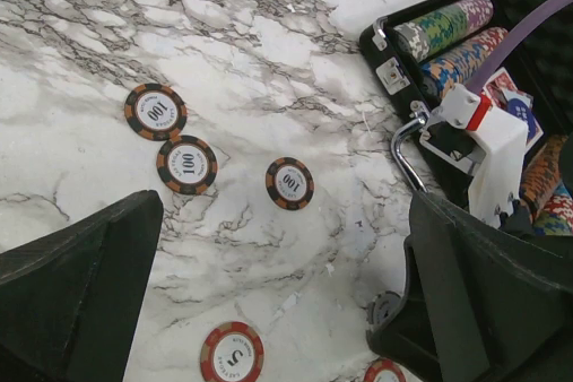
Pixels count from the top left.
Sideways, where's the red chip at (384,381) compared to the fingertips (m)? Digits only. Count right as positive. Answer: 0.064
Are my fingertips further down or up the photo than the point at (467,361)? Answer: up
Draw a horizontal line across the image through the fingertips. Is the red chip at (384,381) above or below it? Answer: below
